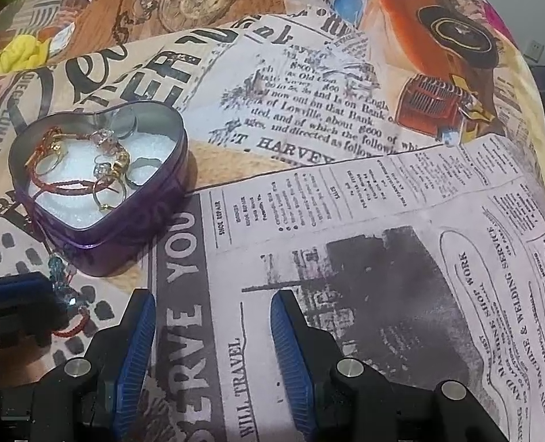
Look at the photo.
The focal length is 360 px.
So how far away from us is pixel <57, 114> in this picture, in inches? It's 6.9 inches away.
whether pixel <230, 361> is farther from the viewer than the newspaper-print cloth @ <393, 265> nope
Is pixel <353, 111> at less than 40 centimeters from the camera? yep
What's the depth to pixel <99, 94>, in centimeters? I'd say 23.7 centimeters.
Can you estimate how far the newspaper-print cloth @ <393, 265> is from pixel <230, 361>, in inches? Somewhere around 3.5 inches.
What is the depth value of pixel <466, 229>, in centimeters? I'd say 18.1 centimeters.
